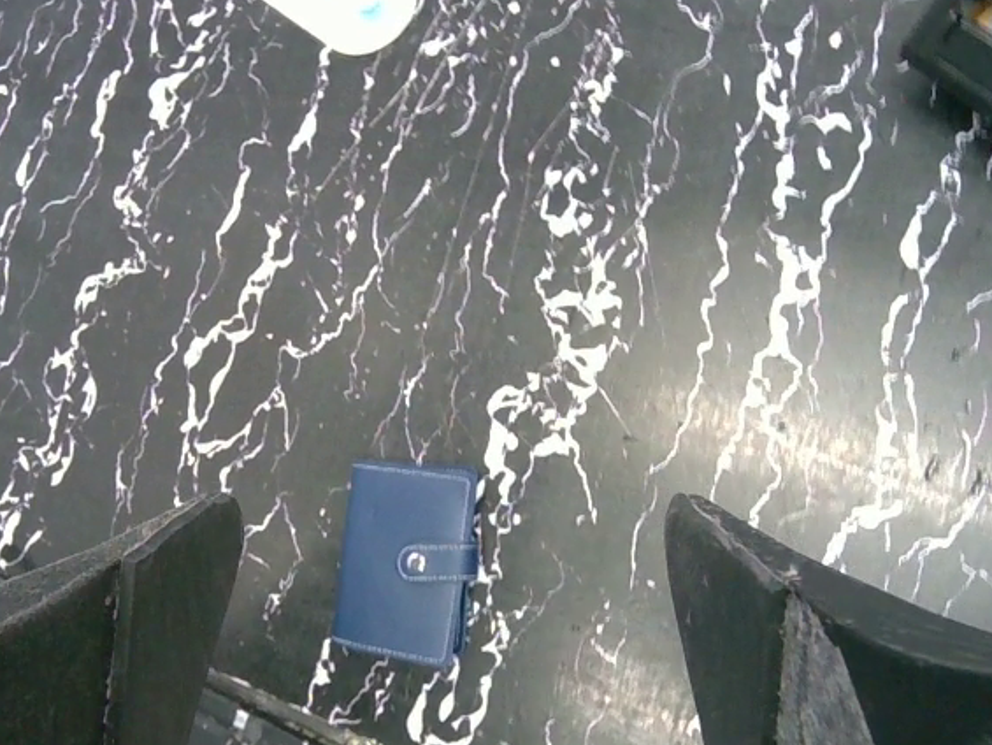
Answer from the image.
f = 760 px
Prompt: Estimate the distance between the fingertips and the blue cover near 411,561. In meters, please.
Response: 0.275

